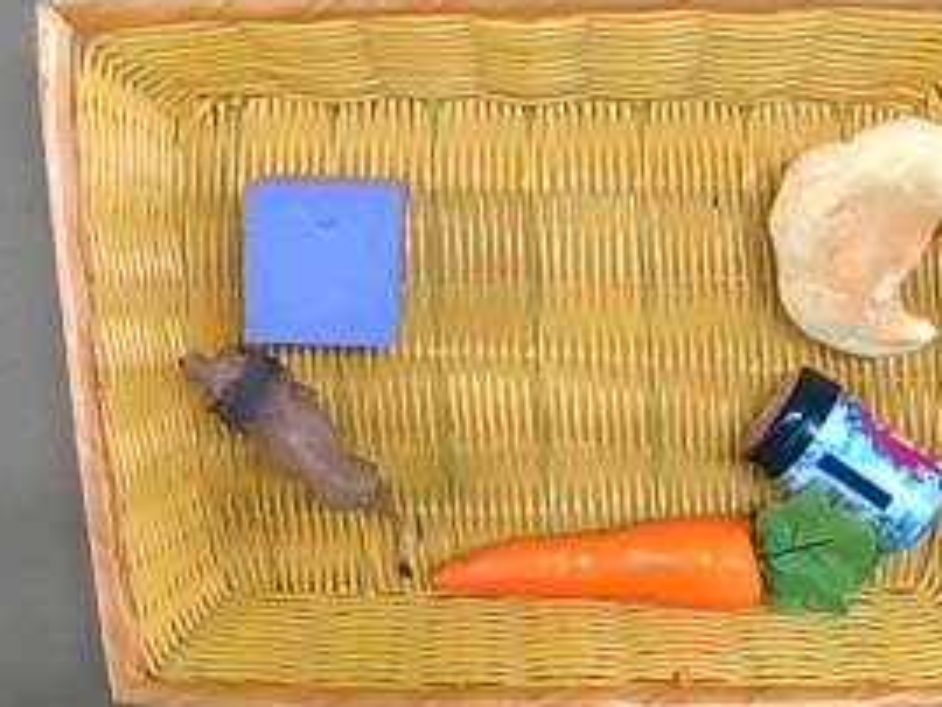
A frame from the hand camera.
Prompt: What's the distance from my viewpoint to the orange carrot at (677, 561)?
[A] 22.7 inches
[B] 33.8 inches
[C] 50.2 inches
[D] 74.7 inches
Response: A

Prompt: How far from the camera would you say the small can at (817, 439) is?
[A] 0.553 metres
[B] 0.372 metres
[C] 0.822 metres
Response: A

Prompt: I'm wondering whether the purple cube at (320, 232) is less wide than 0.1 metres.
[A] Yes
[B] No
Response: A

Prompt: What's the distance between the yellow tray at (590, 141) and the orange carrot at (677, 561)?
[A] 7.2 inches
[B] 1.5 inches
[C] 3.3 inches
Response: A

